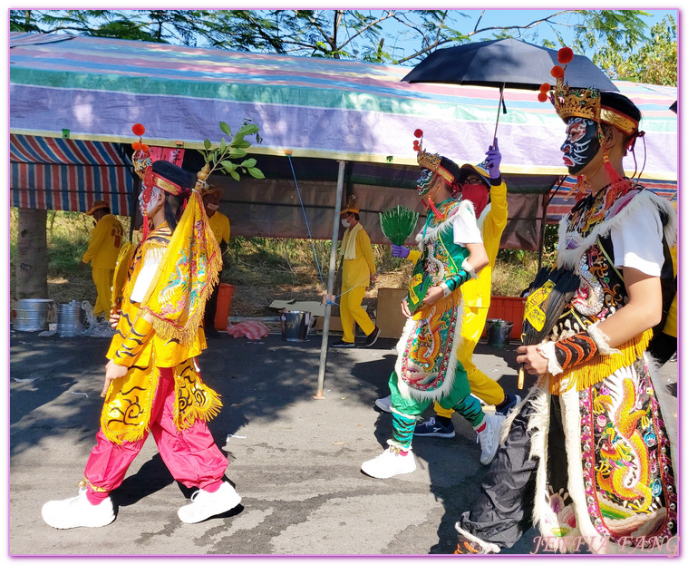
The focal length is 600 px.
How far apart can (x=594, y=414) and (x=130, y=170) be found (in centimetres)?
777

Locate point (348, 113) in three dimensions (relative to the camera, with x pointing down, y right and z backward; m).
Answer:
(-1.42, 0.04, -5.08)

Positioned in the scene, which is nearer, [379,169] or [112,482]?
[112,482]

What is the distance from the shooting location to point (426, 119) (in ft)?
16.9

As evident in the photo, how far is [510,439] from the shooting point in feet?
7.29

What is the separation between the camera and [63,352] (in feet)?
21.9

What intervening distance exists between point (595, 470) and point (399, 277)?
11.3 metres

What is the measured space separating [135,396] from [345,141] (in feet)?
9.65

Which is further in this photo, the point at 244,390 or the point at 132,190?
the point at 132,190

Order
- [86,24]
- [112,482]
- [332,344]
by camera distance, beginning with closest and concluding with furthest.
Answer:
[112,482] → [332,344] → [86,24]

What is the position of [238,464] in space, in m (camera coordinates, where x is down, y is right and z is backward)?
(1.18, -0.68, -3.90)

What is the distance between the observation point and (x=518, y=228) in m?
9.24

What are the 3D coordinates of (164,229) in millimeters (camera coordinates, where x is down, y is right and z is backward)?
(-254, -868, -2924)

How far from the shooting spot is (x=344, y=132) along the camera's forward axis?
505 centimetres

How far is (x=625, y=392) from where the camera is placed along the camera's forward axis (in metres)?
2.00

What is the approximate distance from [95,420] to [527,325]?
3634 millimetres

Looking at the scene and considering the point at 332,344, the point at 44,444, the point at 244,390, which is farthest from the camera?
the point at 332,344

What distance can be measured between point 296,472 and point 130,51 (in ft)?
16.6

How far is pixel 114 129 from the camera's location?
16.1 ft

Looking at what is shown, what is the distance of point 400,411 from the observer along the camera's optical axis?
368 centimetres

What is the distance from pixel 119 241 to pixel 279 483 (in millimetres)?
6119

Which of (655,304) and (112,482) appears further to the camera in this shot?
(112,482)

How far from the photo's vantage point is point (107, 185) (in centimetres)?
875
